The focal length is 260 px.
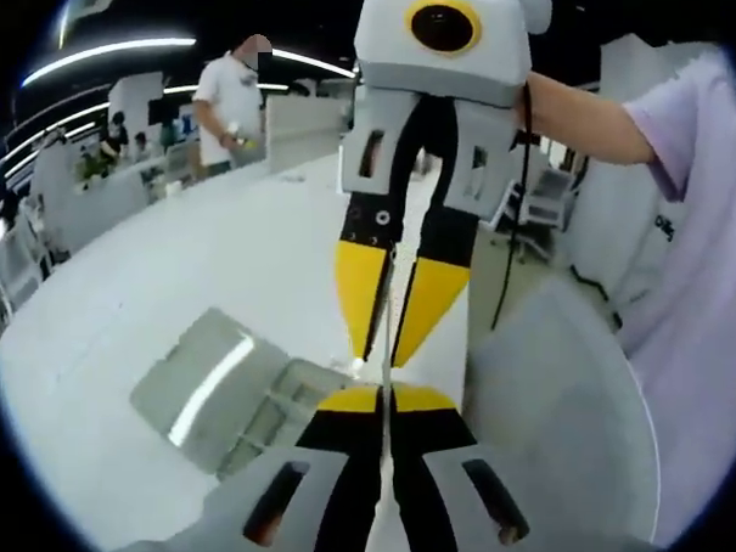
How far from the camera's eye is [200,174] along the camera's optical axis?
8.081ft

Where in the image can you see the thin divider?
[386,376]

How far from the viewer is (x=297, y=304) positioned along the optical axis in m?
0.400

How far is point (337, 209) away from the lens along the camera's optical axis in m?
0.739

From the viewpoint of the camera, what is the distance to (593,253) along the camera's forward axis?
173.0 cm

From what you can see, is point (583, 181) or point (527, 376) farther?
point (583, 181)

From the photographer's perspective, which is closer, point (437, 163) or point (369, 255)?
point (369, 255)

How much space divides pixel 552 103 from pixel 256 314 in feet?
1.471

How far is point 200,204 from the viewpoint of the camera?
76.3cm

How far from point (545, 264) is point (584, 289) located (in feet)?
1.601

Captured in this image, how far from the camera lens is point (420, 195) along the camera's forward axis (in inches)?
36.12

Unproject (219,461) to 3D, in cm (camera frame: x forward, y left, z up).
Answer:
(15.7, 13.5, -16.5)

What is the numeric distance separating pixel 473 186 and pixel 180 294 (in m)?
0.493

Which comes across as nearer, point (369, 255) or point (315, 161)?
point (369, 255)

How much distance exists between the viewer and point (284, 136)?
102.8 cm

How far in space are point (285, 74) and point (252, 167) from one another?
451.0 centimetres

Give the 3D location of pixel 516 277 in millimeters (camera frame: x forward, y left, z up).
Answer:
(1892, -1225, -19)

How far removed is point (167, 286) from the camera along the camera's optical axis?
40.0cm
